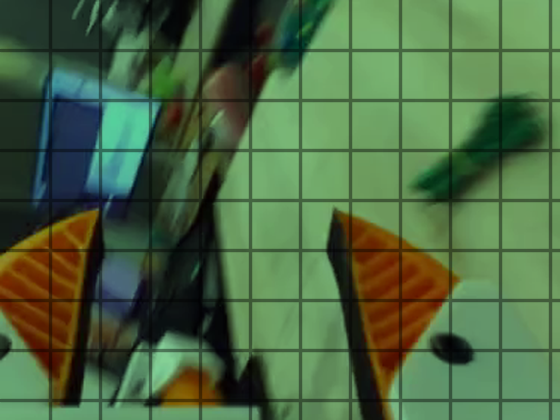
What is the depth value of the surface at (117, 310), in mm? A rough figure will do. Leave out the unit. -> 1681
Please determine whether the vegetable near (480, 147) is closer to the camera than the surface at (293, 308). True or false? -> True
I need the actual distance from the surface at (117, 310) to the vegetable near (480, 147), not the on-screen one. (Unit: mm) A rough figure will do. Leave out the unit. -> 1491
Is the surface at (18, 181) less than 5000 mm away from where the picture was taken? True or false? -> True
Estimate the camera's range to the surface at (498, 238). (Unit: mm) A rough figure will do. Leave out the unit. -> 374
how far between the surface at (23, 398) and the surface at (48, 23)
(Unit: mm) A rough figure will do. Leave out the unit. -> 2909
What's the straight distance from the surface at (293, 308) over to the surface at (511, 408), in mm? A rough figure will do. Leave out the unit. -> 520
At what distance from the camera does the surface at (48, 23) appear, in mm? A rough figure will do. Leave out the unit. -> 2603
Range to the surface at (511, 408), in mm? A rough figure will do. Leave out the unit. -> 106
